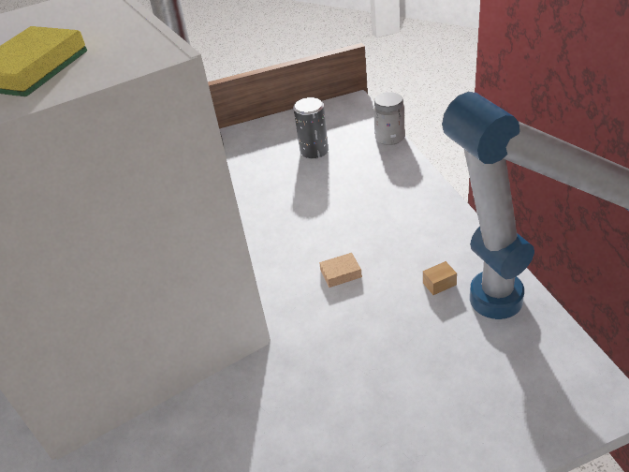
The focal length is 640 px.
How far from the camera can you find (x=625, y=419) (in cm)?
88.8

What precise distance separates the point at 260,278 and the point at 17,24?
1.829 ft

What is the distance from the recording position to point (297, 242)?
124.7cm

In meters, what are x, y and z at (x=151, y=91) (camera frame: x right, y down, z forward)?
(-0.180, -0.160, 0.725)

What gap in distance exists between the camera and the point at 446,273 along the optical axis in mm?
1098

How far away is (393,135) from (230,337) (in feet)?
2.133

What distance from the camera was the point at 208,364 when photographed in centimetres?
101.5

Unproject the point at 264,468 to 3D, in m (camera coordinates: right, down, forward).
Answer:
(-0.069, 0.323, 0.901)

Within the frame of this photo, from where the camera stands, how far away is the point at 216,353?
101.2 centimetres

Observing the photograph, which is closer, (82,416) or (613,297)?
(82,416)

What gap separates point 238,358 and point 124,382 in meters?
0.183

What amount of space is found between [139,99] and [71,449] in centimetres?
53.8

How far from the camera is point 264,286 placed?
1.168 meters

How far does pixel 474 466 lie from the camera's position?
0.864 metres

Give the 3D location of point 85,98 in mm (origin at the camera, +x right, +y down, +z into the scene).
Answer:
(-239, -144, 692)

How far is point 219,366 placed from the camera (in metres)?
1.032

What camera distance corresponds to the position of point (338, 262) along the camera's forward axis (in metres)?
1.161

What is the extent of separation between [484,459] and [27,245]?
0.641 meters

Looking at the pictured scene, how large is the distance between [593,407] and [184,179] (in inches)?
25.77
